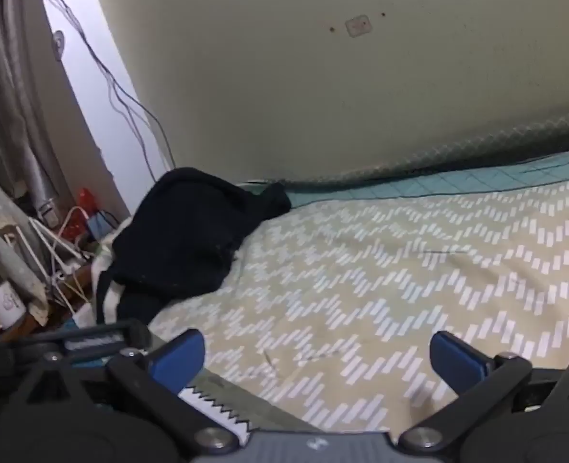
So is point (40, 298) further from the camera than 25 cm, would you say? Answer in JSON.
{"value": true}
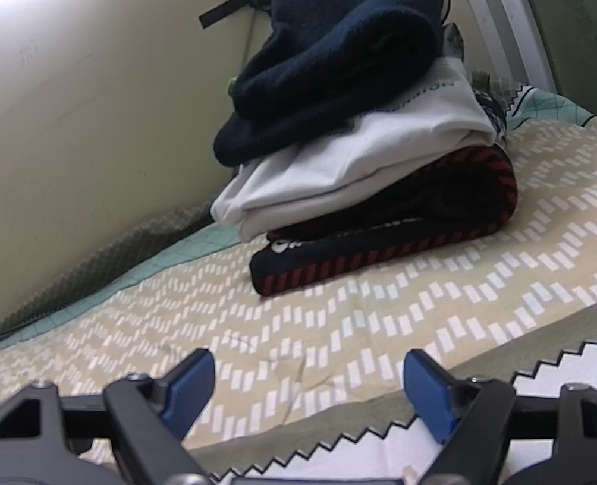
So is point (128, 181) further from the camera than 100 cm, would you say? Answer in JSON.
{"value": false}
